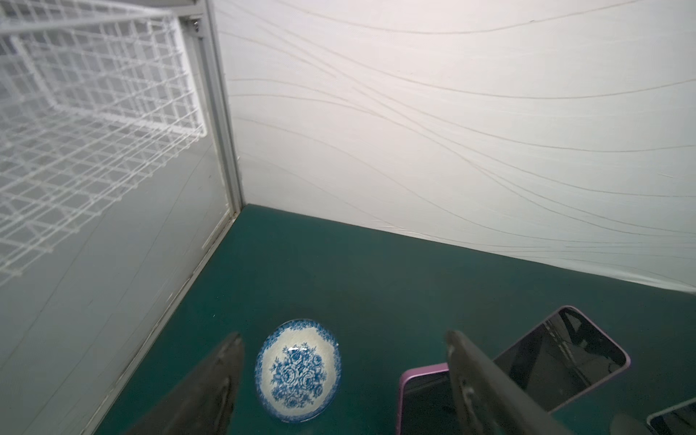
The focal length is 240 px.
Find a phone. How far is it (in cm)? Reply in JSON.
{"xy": [566, 357], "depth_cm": 29.9}
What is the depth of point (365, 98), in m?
0.447
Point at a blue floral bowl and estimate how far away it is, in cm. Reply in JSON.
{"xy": [298, 360], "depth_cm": 37.5}
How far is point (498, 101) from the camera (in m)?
0.424
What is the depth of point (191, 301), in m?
0.433
